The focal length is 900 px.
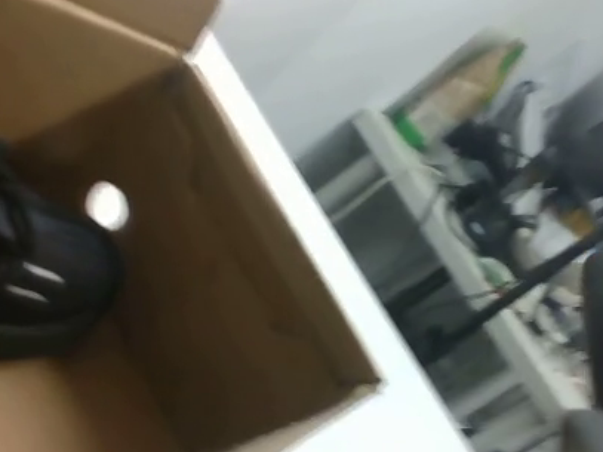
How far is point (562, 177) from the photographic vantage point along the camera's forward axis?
2048 millimetres

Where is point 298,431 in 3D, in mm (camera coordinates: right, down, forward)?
(-1, 87, 374)

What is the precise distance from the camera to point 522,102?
1.764m

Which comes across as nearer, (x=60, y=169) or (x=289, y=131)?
(x=60, y=169)

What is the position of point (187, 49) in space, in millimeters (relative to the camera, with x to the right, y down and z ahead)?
(-63, -97, 509)

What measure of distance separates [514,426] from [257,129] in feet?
2.409

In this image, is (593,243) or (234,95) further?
(593,243)

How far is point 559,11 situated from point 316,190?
1.629ft

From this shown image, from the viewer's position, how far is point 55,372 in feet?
1.480

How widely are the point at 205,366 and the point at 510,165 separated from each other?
1266 mm

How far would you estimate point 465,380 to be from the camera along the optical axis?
231.2cm

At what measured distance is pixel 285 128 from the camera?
135.2cm

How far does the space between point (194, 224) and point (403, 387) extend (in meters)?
0.378

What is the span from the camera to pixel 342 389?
0.453 meters

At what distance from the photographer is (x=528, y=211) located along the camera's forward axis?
1.757 metres

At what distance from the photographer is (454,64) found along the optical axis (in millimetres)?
1470

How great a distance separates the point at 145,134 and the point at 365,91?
914 millimetres

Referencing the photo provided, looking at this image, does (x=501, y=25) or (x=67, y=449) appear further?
(x=501, y=25)

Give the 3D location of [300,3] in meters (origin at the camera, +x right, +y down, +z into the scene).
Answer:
(-0.001, -0.255, 1.061)

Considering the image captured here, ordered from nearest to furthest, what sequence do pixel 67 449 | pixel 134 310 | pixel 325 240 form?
pixel 67 449, pixel 134 310, pixel 325 240

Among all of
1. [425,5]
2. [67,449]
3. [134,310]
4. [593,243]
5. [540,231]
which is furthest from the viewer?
[540,231]

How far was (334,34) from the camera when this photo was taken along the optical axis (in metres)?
1.175

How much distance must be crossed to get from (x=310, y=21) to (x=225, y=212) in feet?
2.220
